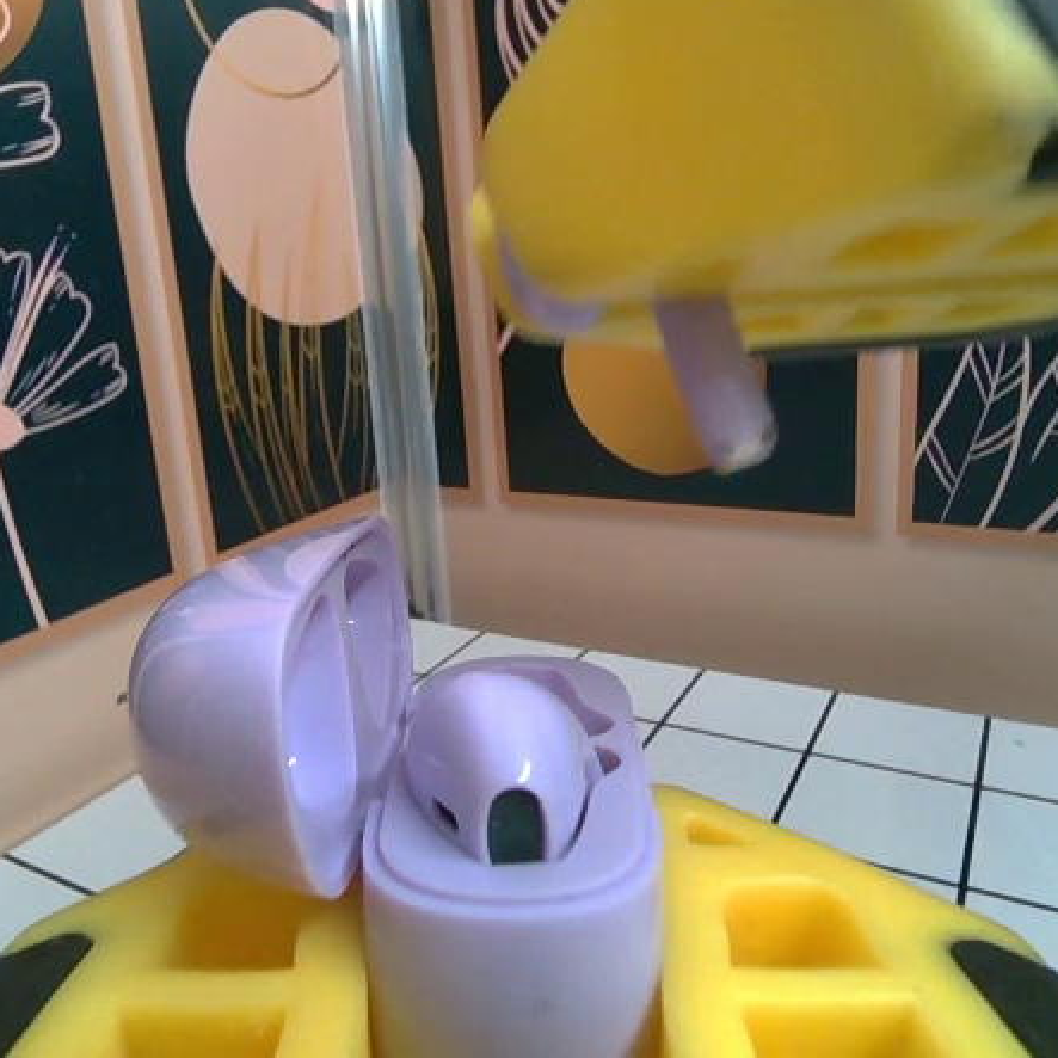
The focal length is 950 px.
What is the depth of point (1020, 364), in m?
0.64
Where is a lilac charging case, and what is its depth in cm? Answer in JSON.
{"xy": [297, 760], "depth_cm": 6.5}
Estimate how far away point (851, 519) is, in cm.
72.7
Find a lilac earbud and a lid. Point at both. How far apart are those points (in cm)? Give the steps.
Lilac earbud: at (502, 765), depth ≈ 6.4 cm
Lid: at (268, 674), depth ≈ 6.3 cm
Difference across the image ≈ 1.7 cm
Depth difference = 6.4 - 6.3 = 0.1 cm
Straight-line distance = sqrt(difference across the image^2 + depth difference^2) = sqrt(1.7^2 + 0.1^2) = 1.7 cm
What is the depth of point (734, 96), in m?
0.06
